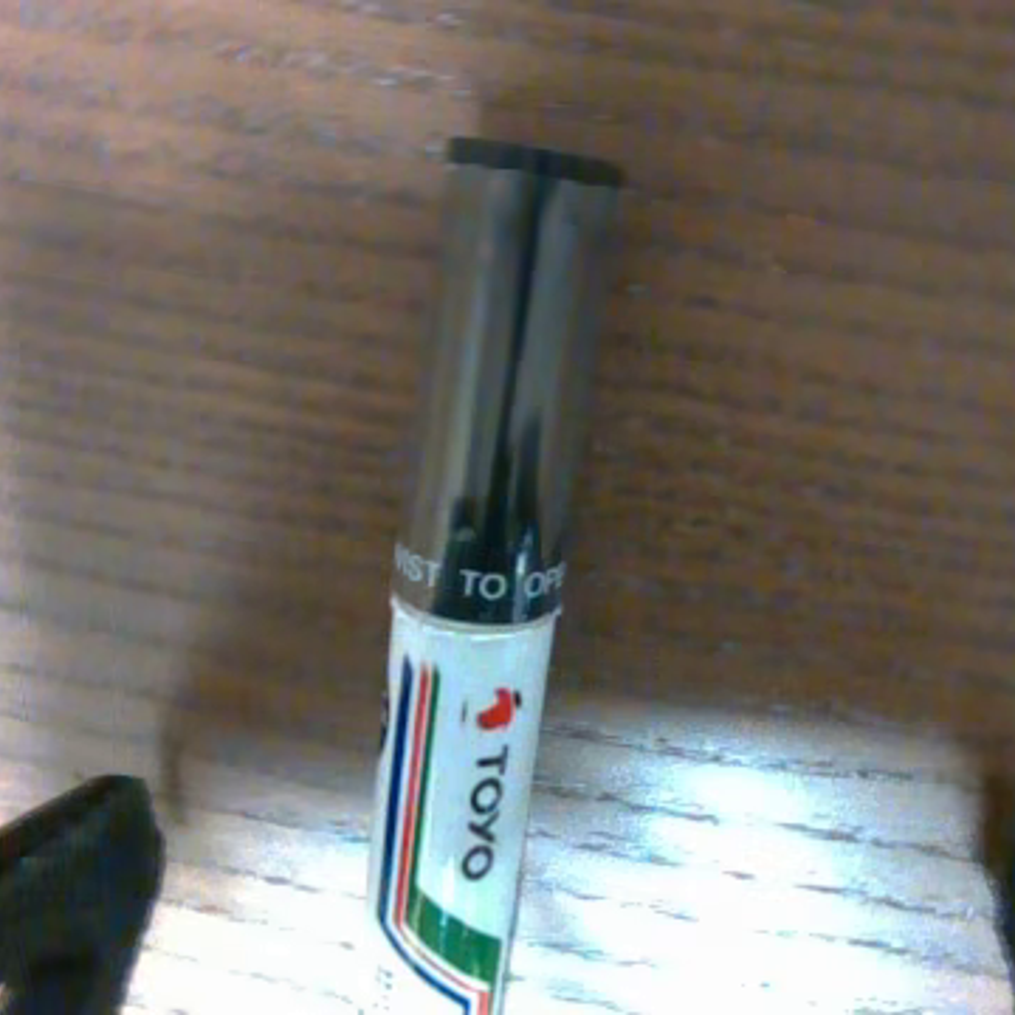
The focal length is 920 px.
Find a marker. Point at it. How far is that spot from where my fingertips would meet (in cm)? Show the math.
Where the fingertips would meet: at (559, 833), depth ≈ 9.5 cm
Marker: at (534, 198), depth ≈ 7.2 cm
Ahead = object depth - fingertip depth = 7.2 - 9.5 = -2.3 cm
Right of the fingertips ≈ -0.2 cm
Down from the fingertips ≈ -5.8 cm
Distance = √(ahead² + right² + down²) = √((-2.3)² + (-0.2)² + (-5.8)²) = 6.2 cm
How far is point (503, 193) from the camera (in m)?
0.072
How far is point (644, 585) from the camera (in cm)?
9.2
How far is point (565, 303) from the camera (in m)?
0.074
